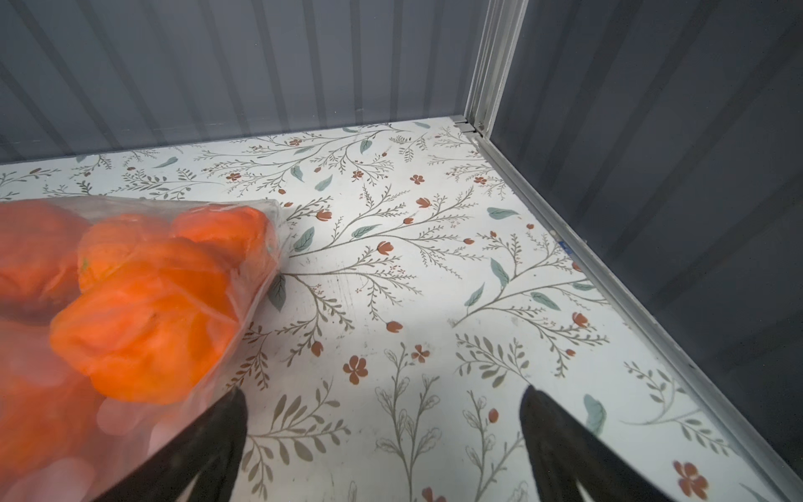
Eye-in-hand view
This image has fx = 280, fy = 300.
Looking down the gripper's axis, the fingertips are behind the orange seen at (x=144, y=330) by 0.035 m.
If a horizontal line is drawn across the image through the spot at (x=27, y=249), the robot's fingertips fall below it.
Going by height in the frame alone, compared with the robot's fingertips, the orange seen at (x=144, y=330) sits higher.
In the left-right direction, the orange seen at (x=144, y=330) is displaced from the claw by 0.112 m left.
